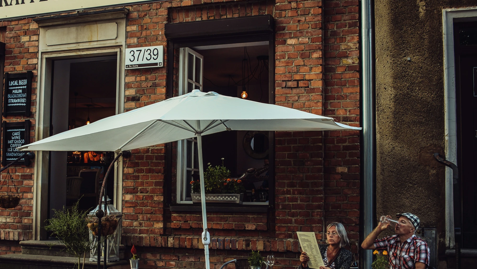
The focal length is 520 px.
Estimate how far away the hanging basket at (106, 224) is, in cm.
569.1
